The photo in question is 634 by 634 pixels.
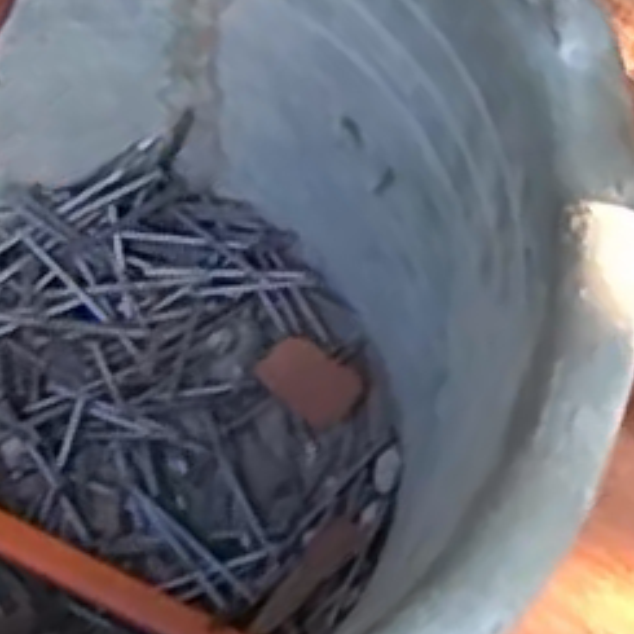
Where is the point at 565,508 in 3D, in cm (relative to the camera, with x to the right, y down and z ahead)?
(4.4, 3.4, 25.7)

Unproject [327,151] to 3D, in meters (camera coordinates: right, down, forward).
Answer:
(0.003, -0.044, 0.399)

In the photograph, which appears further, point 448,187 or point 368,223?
point 368,223

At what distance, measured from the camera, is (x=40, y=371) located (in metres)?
0.427

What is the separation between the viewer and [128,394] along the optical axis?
425 millimetres

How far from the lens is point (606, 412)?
26.3 cm

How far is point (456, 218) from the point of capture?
348mm

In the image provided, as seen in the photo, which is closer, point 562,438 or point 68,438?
point 562,438

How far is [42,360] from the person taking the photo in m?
0.428

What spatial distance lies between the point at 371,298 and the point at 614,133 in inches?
5.65

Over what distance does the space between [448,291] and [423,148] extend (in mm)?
35

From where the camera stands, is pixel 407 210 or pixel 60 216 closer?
pixel 407 210

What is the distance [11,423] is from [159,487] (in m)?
0.045

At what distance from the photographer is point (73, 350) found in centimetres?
42.9

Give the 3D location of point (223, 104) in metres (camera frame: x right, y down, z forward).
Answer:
(-0.025, -0.059, 0.413)

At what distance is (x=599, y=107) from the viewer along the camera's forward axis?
0.941 ft

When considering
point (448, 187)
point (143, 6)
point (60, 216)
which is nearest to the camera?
point (448, 187)

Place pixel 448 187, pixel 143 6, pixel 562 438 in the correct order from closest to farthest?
1. pixel 562 438
2. pixel 448 187
3. pixel 143 6

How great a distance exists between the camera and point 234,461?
422 millimetres

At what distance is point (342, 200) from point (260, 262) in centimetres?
4.1

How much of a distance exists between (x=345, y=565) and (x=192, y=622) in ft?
0.152

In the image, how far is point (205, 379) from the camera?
43.8 centimetres

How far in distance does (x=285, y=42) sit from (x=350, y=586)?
145mm
